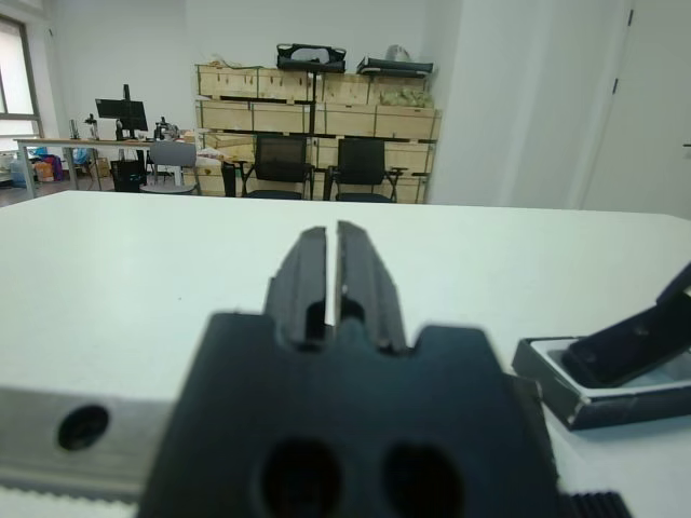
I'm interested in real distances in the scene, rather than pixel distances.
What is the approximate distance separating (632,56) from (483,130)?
3.448ft

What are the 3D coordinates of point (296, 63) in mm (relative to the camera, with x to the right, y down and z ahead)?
(-289, -1726, 2764)

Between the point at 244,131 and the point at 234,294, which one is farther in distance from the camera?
the point at 244,131

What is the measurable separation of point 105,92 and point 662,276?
5.215m

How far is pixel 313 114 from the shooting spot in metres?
2.921

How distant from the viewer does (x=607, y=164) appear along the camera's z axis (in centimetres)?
229.1

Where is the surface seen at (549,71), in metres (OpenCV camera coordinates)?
(1.669, -1.443, 2.386)

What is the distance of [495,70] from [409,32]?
1.169m

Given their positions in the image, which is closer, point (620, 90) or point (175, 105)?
point (620, 90)

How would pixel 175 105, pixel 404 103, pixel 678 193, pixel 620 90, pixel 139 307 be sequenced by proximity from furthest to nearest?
1. pixel 175 105
2. pixel 404 103
3. pixel 620 90
4. pixel 678 193
5. pixel 139 307

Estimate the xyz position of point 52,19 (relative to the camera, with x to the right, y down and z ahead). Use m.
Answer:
(-3.425, -2.985, 3.736)

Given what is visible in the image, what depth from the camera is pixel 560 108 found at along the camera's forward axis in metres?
2.430

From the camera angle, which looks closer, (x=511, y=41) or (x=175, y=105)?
(x=511, y=41)

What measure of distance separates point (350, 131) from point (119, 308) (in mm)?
2951

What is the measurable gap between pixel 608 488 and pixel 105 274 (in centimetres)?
40.2

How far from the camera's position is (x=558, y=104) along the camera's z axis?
2.427m

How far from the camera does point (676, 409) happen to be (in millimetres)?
169

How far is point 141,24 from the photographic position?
3.669 m

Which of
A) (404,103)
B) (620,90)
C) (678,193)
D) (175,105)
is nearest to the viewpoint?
(678,193)

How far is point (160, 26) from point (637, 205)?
4.929m

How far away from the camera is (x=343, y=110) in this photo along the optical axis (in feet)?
9.448

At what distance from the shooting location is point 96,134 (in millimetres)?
3397

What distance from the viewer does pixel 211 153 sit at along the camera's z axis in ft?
9.761
